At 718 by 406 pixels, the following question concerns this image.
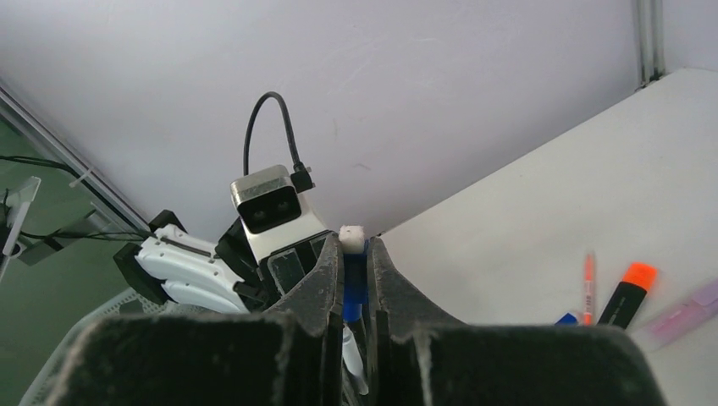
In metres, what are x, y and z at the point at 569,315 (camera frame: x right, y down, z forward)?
(0.246, 0.133, 0.430)

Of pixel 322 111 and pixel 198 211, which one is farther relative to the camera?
pixel 198 211

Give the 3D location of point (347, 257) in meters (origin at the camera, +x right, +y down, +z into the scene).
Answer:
(-0.005, 0.017, 0.118)

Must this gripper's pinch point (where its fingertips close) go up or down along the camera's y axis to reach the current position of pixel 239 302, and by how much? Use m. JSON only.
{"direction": "down", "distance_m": 0.099}

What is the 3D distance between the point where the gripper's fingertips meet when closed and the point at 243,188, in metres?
0.129

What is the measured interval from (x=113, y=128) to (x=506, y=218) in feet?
2.190

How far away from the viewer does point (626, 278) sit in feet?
1.390

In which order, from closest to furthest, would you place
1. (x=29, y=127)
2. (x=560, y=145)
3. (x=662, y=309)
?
(x=662, y=309) → (x=29, y=127) → (x=560, y=145)

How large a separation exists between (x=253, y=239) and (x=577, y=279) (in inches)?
16.15

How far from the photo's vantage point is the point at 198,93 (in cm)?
59.7

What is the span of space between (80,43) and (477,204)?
68.3 cm

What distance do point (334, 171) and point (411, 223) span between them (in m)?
0.181

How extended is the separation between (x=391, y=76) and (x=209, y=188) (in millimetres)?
392

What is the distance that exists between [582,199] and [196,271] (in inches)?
21.95

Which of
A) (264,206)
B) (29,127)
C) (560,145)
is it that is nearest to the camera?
(264,206)

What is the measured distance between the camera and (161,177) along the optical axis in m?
0.653

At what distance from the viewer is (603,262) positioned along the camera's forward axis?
464 millimetres

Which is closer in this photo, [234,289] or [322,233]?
[322,233]

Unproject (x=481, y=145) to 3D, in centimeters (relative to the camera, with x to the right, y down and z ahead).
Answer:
(24.4, -11.9, 74.7)

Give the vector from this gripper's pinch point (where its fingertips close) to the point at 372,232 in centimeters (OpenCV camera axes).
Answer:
(2.6, 4.7, 65.3)

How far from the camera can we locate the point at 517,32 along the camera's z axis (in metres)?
0.648

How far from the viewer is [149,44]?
1.802 ft

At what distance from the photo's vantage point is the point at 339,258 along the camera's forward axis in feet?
0.382

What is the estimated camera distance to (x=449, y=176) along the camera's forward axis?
768mm

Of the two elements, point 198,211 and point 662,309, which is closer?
point 662,309

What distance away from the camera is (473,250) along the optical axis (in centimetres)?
58.3

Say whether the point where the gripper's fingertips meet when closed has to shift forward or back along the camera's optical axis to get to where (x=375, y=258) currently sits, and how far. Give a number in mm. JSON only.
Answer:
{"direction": "back", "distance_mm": 34}
